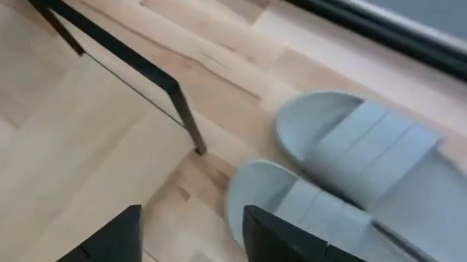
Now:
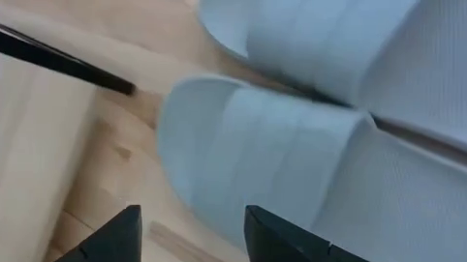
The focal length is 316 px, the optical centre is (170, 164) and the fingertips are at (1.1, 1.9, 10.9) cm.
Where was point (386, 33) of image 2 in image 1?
[397, 176]
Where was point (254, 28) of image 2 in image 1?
[318, 148]
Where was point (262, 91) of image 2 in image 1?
[312, 185]
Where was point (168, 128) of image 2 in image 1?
[237, 191]
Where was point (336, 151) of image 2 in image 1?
[358, 235]
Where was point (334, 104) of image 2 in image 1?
[352, 206]
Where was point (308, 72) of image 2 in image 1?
[345, 184]
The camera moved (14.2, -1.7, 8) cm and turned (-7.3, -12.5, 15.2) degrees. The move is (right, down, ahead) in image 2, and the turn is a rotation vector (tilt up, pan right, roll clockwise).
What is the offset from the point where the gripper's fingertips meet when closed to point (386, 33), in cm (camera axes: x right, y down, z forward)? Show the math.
Same point in image 1: (397, 176)
Lens distortion: small
With the camera's turn undone = (397, 176) rotated by (7.3, 12.5, -15.2) degrees = (516, 49)
Shift in x = 516 - 386 = 130 px
Pixels from centre = 516 - 170 = 346 px
Depth = (focal length * move right - pixels from centre * move ahead) / shift = (316 * 14.2 - 346 * 8) / 130 = (4487.2 - 2768) / 130 = 1719.2 / 130 = 13.2 cm
Right of the camera = (x - centre x) * depth / focal length = (386 - 170) * 13.2 / 316 = 9.0 cm
Down from the camera = (y - centre y) * depth / focal length = (33 - 164) * 13.2 / 316 = -5.5 cm
From the fingertips = (right, down, depth) - fingertips = (9.0, -5.5, 13.2) - (1.1, 1.9, 10.9) = (7.9, -7.4, 2.3) cm
Is that point where the fingertips would close? no
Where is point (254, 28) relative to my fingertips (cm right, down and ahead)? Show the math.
Same point in image 1: (318, 148)
Lens distortion: small
With the camera's turn undone = (318, 148) rotated by (7.3, 12.5, -15.2) degrees = (400, 47)
Shift in x = 400 - 254 = 146 px
Pixels from centre = 400 - 170 = 230 px
Depth = (focal length * move right - pixels from centre * move ahead) / shift = (316 * 14.2 - 230 * 8) / 146 = (4487.2 - 1840) / 146 = 2647.2 / 146 = 18.1 cm
Right of the camera = (x - centre x) * depth / focal length = (254 - 170) * 18.1 / 316 = 4.8 cm
Down from the camera = (y - centre y) * depth / focal length = (28 - 164) * 18.1 / 316 = -7.8 cm
From the fingertips = (right, down, depth) - fingertips = (4.8, -7.8, 18.1) - (1.1, 1.9, 10.9) = (3.7, -9.7, 7.2) cm
Is that point where the fingertips would close? no
